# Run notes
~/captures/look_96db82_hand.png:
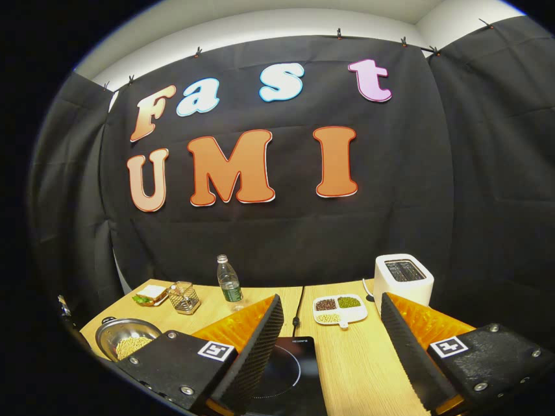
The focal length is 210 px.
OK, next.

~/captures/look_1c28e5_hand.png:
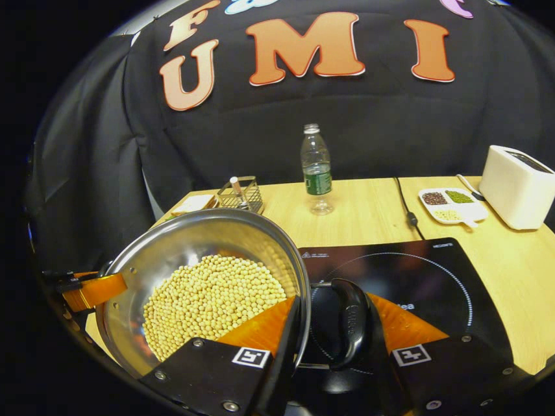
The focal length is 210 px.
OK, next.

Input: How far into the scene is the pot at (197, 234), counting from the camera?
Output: In this image, the depth of the pot at (197, 234) is roughly 290 mm.
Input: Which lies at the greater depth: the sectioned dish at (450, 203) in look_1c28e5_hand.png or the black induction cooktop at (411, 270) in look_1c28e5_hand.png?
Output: From the camera's viewpoint, the farther of the sectioned dish at (450, 203) in look_1c28e5_hand.png and the black induction cooktop at (411, 270) in look_1c28e5_hand.png is the sectioned dish.
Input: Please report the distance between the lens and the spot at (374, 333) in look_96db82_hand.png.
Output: Judging by eye, the spot at (374, 333) in look_96db82_hand.png is 390 mm from the camera.
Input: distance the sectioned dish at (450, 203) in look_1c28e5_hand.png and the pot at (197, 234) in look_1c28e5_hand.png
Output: Measured point to point, the sectioned dish at (450, 203) in look_1c28e5_hand.png and the pot at (197, 234) in look_1c28e5_hand.png are 532 mm apart.
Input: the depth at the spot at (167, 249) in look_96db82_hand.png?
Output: The camera is separated from the spot at (167, 249) in look_96db82_hand.png by 896 mm.
